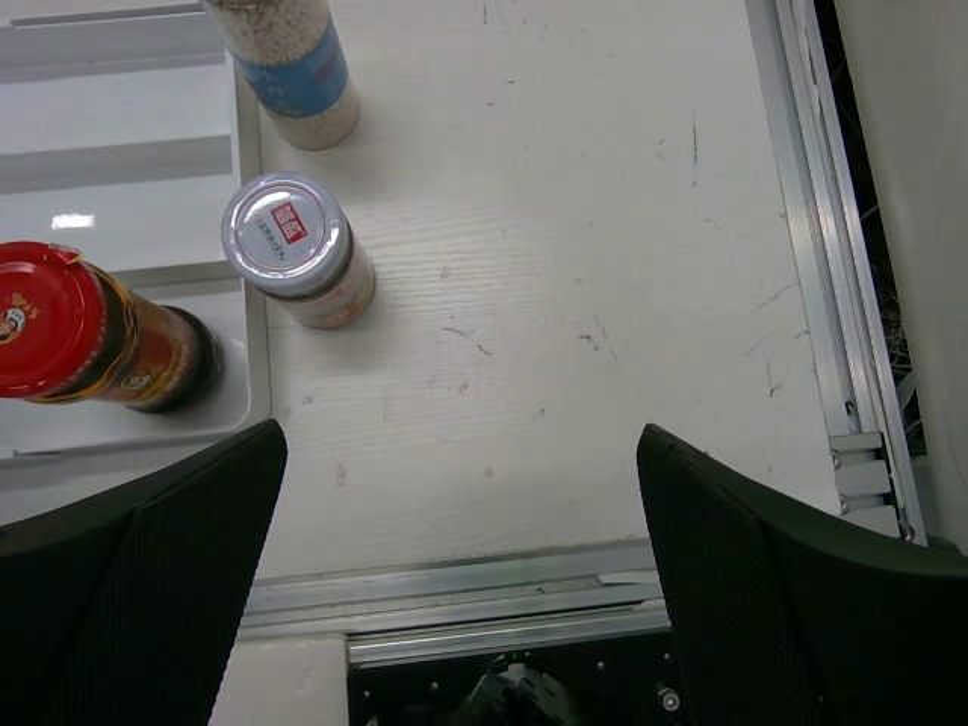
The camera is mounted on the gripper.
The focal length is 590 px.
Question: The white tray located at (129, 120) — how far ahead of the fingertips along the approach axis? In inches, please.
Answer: About 11.6 in, forward only.

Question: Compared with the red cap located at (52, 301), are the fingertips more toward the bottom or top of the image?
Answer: The fingertips are nearer the bottom of the image than the red cap located at (52, 301).

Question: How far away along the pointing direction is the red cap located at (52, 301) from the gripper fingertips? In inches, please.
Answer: 3.5 in more.

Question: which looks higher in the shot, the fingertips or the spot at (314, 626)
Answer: The fingertips are higher in the shot.

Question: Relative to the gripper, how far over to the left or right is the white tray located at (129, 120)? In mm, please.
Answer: About 233 mm to the left.

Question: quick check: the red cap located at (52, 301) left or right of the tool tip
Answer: That's left.

